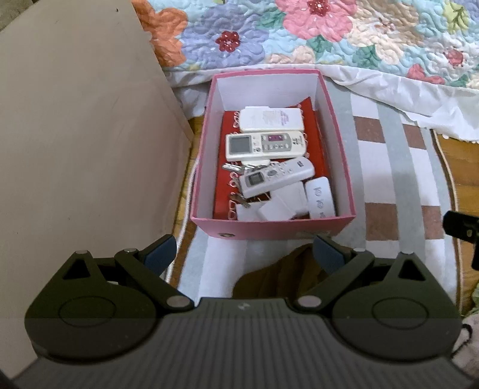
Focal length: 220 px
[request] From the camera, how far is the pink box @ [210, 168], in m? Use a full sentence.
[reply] The distance between the lens and the pink box @ [210, 168] is 0.360 m.
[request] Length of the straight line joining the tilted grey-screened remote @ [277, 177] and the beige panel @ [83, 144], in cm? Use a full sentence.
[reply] The tilted grey-screened remote @ [277, 177] and the beige panel @ [83, 144] are 27.4 cm apart.
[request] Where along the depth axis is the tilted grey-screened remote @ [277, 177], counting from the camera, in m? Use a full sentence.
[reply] The camera sees the tilted grey-screened remote @ [277, 177] at a depth of 0.351 m.
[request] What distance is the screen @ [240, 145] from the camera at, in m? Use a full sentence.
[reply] The screen @ [240, 145] has a depth from the camera of 0.393 m.
